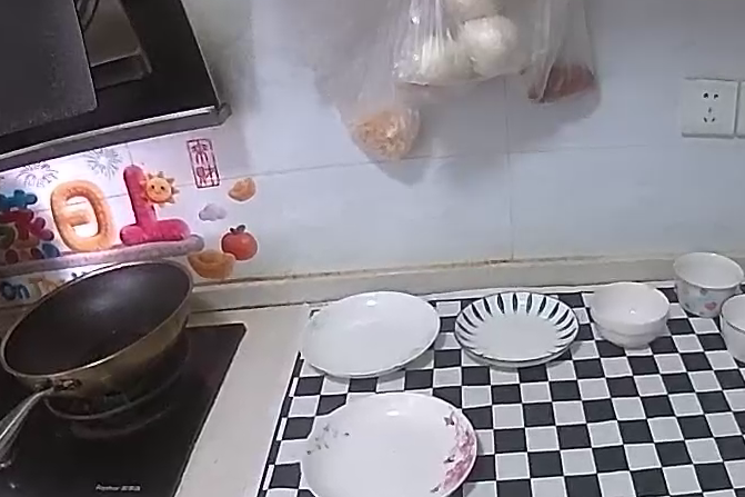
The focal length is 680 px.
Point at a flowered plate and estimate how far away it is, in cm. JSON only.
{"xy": [389, 454], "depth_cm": 74.5}
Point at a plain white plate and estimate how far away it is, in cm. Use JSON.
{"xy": [371, 330], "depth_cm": 94.2}
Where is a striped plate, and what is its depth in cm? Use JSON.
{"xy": [519, 328], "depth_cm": 91.6}
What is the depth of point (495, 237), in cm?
91.7
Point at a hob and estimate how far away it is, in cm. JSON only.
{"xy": [49, 430], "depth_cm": 79.2}
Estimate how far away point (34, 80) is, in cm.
53.6
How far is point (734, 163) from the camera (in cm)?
85.6
